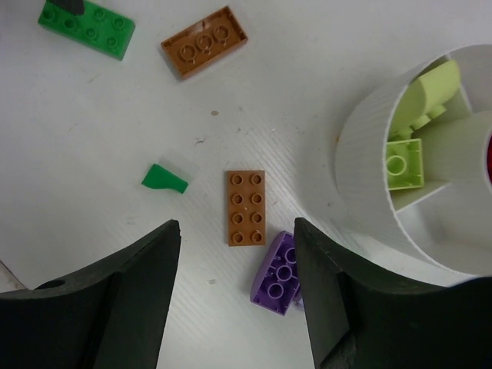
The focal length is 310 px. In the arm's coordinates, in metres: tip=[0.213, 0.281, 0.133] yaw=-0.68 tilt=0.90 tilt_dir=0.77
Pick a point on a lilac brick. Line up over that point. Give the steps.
Lilac brick: at (275, 284)
Going straight down, the gripper lands at: (221, 211)
Gap right in the picture: about 0.043 m
Gap up in the picture: about -0.059 m
Picture right, in the arm's axes = (cos(yaw), sin(yaw)) = (cos(-0.68), sin(-0.68)) = (0.778, -0.629)
Picture up, in the arm's axes = (-sin(yaw), cos(yaw)) = (0.629, 0.778)
Move = gap right * picture right + gap up * picture up = 0.043 * (0.778, -0.629) + (-0.059) * (0.629, 0.778) = (-0.004, -0.073) m
Goal = tip + move = (0.213, 0.281) + (-0.004, -0.073) = (0.209, 0.208) m
Length of the move = sqrt((-0.004)^2 + (-0.073)^2) = 0.073 m
Already lined up (within 0.02 m)? 0.073 >= 0.02, so no
